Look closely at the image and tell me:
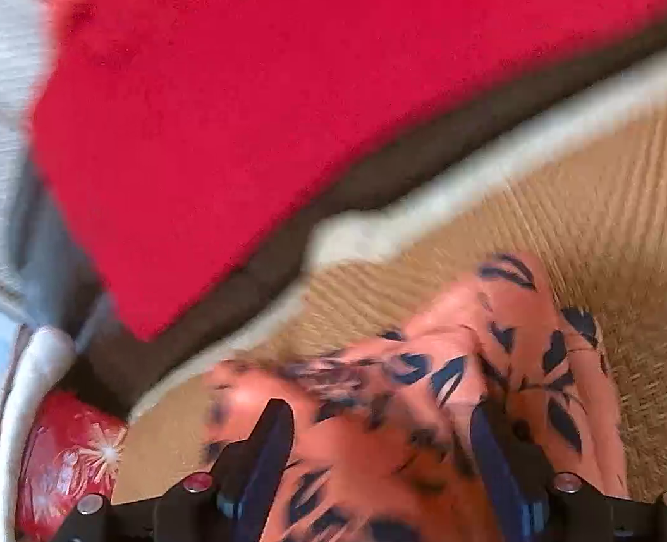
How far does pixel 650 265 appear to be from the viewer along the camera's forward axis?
0.177 metres

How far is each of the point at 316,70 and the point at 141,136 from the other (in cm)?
27.5

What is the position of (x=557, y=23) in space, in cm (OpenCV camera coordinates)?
(19.1, -22.9, 25.6)

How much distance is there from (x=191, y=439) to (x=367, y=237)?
35.2cm

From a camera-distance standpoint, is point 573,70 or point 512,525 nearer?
point 512,525

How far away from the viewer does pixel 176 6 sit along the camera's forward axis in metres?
0.375

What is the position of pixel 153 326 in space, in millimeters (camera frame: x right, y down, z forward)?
(-312, 89, 619)

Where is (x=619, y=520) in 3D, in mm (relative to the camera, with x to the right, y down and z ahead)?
(61, 54, 55)

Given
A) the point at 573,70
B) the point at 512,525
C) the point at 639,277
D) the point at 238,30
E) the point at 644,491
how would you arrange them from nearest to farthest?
the point at 512,525, the point at 644,491, the point at 639,277, the point at 573,70, the point at 238,30

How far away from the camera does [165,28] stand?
0.394 m

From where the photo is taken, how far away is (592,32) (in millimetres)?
246

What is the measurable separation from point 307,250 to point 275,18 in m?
0.274

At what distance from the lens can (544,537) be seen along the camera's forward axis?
5.7 cm

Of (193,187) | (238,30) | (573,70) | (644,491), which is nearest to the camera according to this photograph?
(644,491)

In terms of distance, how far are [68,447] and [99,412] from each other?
111mm

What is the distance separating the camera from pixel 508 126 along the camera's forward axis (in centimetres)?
32.2

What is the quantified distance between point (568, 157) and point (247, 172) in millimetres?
339

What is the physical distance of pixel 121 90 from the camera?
45.6 cm

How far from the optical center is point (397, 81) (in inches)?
13.35

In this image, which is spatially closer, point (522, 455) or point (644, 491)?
point (522, 455)

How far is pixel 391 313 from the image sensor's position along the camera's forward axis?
319 millimetres

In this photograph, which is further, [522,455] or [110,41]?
[110,41]

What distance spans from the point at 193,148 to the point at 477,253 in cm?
36.0
